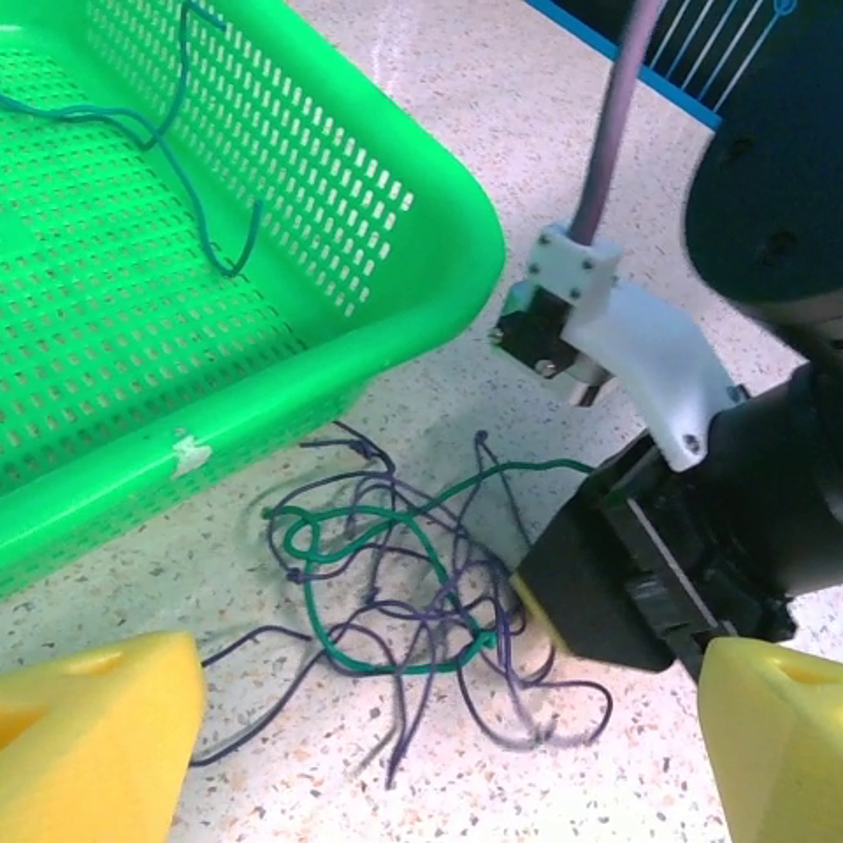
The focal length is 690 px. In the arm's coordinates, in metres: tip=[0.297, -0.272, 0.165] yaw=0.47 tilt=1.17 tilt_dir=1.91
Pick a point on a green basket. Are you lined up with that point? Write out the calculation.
Green basket: pixel (79, 376)
Going straight down, the gripper lands at: (306, 829)
Error right in the picture ≈ -0.111 m
Error up in the picture ≈ 0.148 m
Picture right, in the arm's axes = (cos(yaw), sin(yaw)) = (cos(0.47), sin(0.47)) = (0.892, 0.453)
Picture up, in the arm's axes = (-sin(yaw), cos(yaw)) = (-0.453, 0.892)
Move = error right · picture right + error up · picture up = -0.111 · (0.892, 0.453) + 0.148 · (-0.453, 0.892) = (-0.166, 0.082) m
New position = tip + move = (0.297, -0.272) + (-0.166, 0.082) = (0.131, -0.190) m
Distance to move = √((-0.166)² + 0.082²) = 0.185 m
Lined up (within 0.02 m)? 0.185 ≥ 0.02, so no
